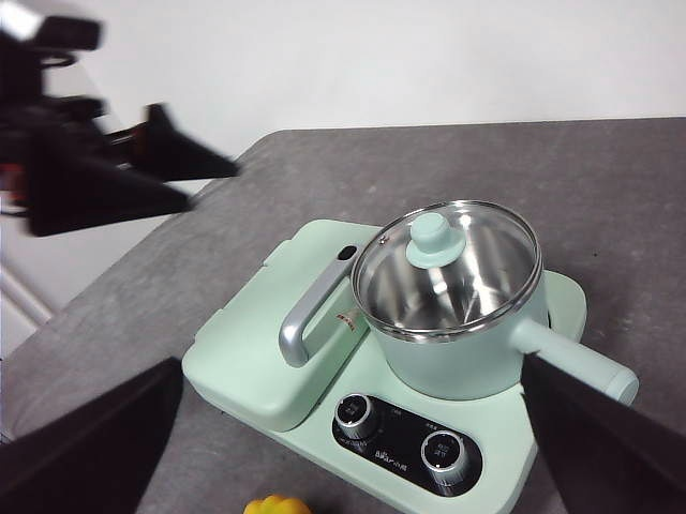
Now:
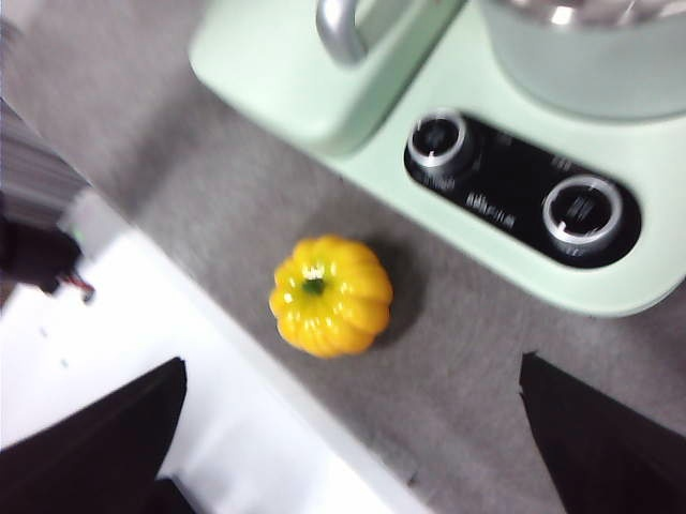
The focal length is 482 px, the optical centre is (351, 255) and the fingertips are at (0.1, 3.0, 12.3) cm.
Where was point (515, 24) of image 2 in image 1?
[395, 341]
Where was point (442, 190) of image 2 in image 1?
[358, 450]
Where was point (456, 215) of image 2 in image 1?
[367, 467]
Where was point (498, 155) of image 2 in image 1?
[393, 422]
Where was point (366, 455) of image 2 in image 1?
out of view
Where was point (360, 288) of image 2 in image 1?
out of view
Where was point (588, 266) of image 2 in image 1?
[454, 495]
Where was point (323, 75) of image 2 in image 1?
[278, 372]
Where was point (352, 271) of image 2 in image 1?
out of view
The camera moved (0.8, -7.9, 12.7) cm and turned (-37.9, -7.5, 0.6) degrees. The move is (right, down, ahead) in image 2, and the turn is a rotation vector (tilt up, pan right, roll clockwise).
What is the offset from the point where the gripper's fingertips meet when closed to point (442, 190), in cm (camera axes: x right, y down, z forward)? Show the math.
Match in image 1: (358, 450)
Lens distortion: small
Corrected for the turn = (358, 450) rotated by (37.9, 7.5, -0.6) degrees = (423, 117)
Shift in y = 117 − 190 = -73 px
Pixels from centre = 117 − 255 = -138 px
Depth = (focal length × move down − pixels from centre × move ahead) / shift = (482 × (-7.9) − (-138) × 12.7) / (-73) = (-3807.8 − (-1752.6)) / (-73) = -2055.2 / (-73) = 28.2 cm
Right of the camera = (x − centre x) × depth / focal length = (442 − 351) × 28.2 / 482 = 5.3 cm
Down from the camera = (y − centre y) × depth / focal length = (190 − 255) × 28.2 / 482 = -3.8 cm
Offset = (right, down, depth) − fingertips = (5.3, -3.8, 28.2) − (0.1, 3.0, 12.3) = (5.2, -6.8, 15.9) cm
Would the fingertips close on that exact spot? no
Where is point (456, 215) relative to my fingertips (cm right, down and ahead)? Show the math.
Match in image 1: (367, 467)
Lens distortion: small
Corrected for the turn = (367, 467) rotated by (37.9, 7.5, -0.6) degrees = (431, 133)
Shift in y = 133 − 215 = -82 px
Pixels from centre = 133 − 255 = -122 px
Depth = (focal length × move down − pixels from centre × move ahead) / shift = (482 × (-7.9) − (-122) × 12.7) / (-82) = (-3807.8 − (-1549.4)) / (-82) = -2258.4 / (-82) = 27.5 cm
Right of the camera = (x − centre x) × depth / focal length = (456 − 351) × 27.5 / 482 = 6.0 cm
Down from the camera = (y − centre y) × depth / focal length = (215 − 255) × 27.5 / 482 = -2.3 cm
Offset = (right, down, depth) − fingertips = (6.0, -2.3, 27.5) − (0.1, 3.0, 12.3) = (5.9, -5.3, 15.2) cm
Would the fingertips close on that exact spot? no
